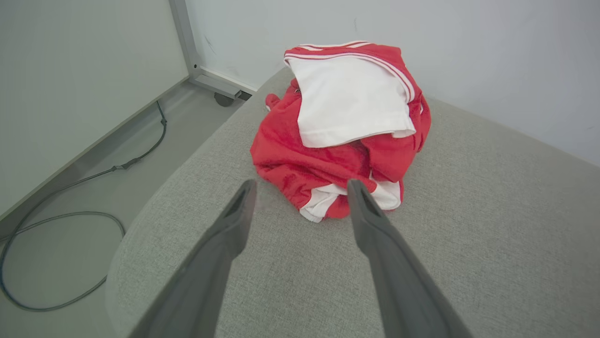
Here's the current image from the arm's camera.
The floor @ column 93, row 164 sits 0.63 m from the camera.
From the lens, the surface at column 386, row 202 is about 0.22 m away.
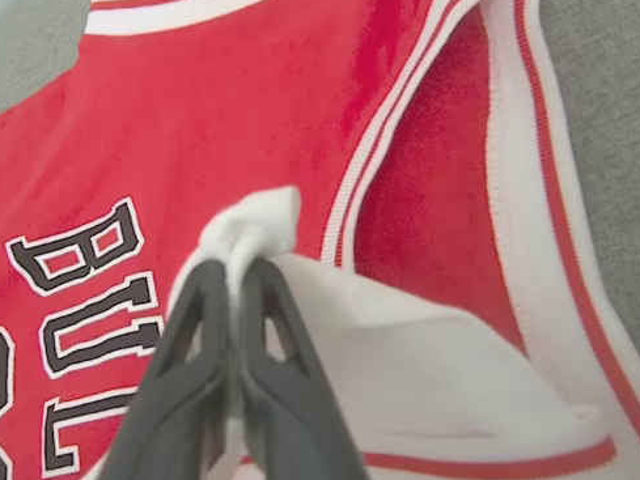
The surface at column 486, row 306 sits 0.16 m from the camera.
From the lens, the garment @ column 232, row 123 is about 0.20 m away.
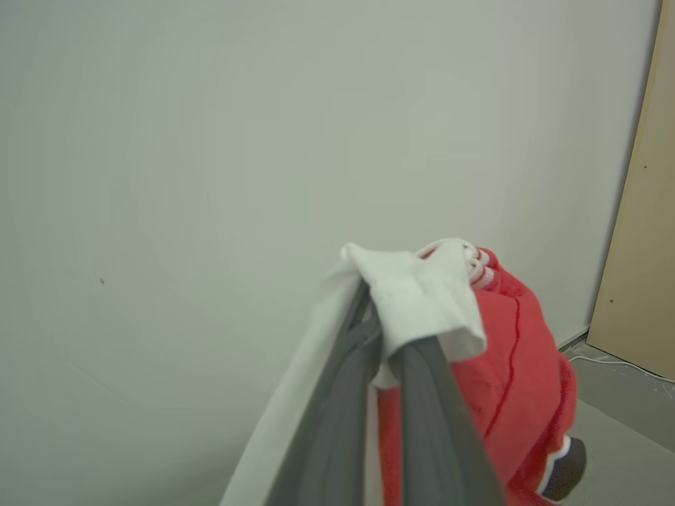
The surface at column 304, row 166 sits 0.50 m from the camera.
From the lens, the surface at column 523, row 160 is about 0.72 m away.
